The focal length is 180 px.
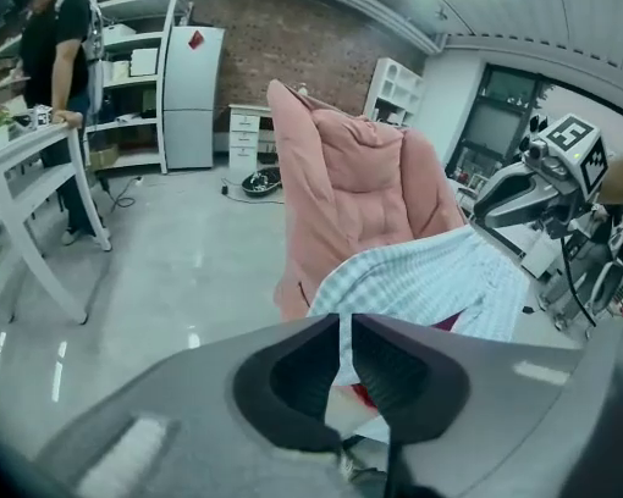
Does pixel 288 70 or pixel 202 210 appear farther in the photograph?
pixel 288 70

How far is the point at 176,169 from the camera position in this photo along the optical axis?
6.168 feet

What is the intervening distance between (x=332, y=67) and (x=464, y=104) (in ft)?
7.270

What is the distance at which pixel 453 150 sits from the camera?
2354 mm

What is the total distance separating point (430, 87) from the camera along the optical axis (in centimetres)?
212.3

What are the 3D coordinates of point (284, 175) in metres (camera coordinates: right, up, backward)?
(-0.048, 0.122, -0.293)

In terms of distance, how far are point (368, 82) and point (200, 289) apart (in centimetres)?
352.0

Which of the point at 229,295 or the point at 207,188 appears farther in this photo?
the point at 207,188

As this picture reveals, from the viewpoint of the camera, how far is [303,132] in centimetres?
30.8

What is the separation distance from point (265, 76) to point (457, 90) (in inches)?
120.28

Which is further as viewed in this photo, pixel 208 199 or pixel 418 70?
pixel 418 70

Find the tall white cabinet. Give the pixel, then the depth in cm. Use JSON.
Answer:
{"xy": [186, 101], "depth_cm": 137.6}

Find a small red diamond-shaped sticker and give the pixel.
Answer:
(196,39)

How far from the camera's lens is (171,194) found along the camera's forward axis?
148.6 cm

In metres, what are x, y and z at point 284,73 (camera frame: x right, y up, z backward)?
(-0.473, 2.341, -1.871)

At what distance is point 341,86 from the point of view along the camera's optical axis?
7.142 ft

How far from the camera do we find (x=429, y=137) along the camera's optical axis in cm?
251.1

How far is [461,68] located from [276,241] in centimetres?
388.0

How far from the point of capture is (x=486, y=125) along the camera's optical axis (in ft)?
5.666
